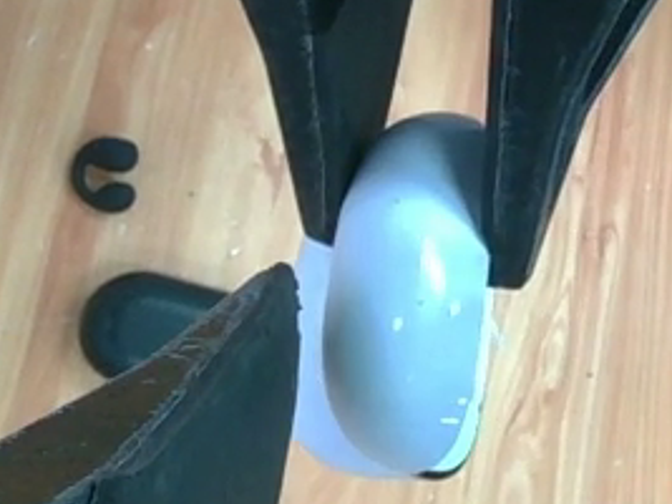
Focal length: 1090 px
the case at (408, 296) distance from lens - 0.146 m
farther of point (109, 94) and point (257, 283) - point (109, 94)
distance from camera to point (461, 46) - 0.452 m
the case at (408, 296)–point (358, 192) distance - 0.018 m
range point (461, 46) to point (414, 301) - 0.323 m
